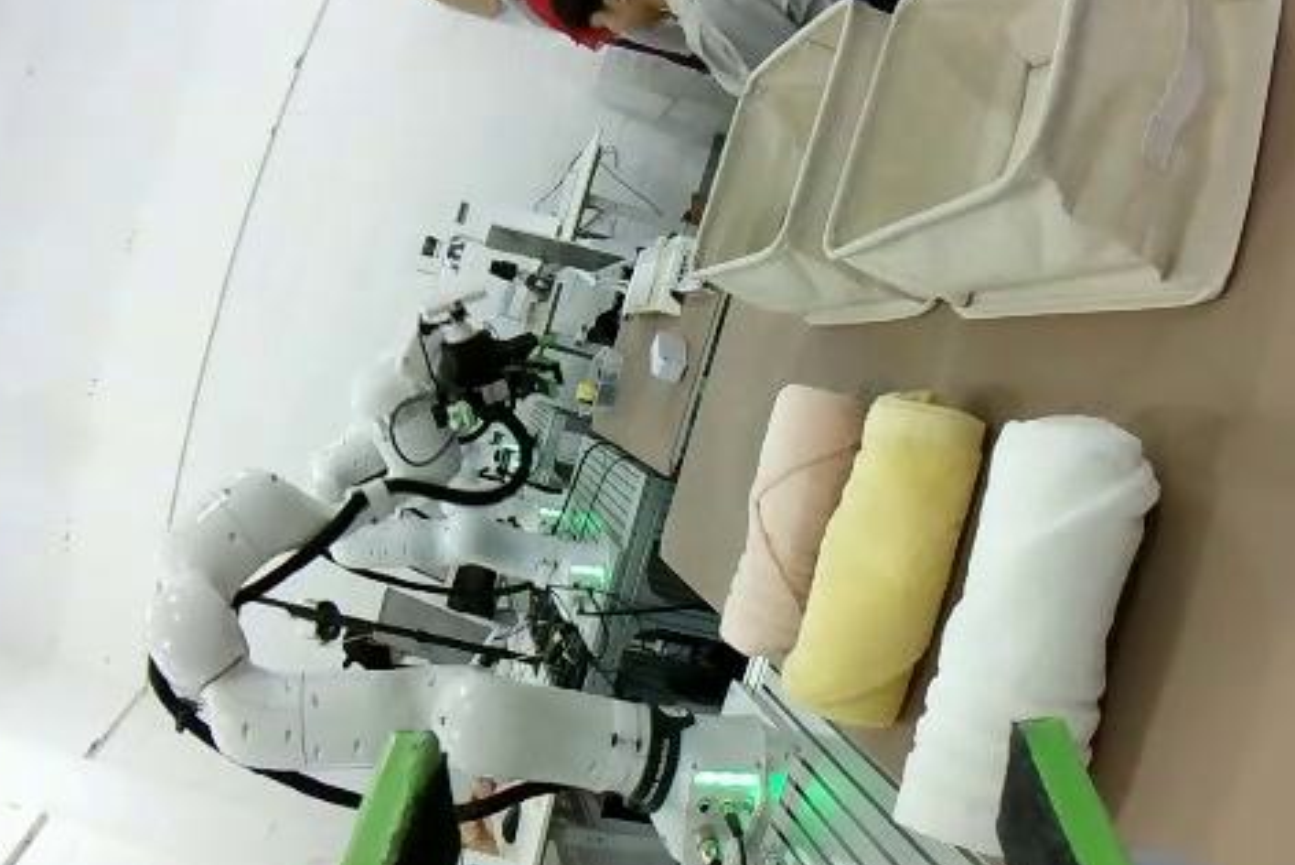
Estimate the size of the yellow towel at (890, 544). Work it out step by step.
True size: about 21.3 cm
Endpoints: (837, 721), (934, 400)
Apparent size = sqrt((934 - 837)^2 + (721 - 400)^2) = 335 px
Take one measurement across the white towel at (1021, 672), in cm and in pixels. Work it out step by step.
True size: about 21.0 cm
Endpoints: (973, 850), (1092, 419)
Apparent size = sqrt((1092 - 973)^2 + (850 - 419)^2) = 447 px
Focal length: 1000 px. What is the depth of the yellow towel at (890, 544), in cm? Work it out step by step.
Distance = focal length * true size / apparent size = 1000 * 21.3 / 335 = 63.6 cm
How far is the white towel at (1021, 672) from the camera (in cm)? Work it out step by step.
Distance = focal length * true size / apparent size = 1000 * 21.0 / 447 = 47.0 cm
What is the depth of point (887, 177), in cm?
68.6
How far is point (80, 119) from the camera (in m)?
3.705
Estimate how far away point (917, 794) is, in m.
0.463
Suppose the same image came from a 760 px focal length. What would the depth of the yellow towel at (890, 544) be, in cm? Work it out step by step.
Distance = focal length * true size / apparent size = 760 * 21.3 / 335 = 48.3 cm
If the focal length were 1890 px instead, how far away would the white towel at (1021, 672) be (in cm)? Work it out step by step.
Distance = focal length * true size / apparent size = 1890 * 21.0 / 447 = 88.8 cm
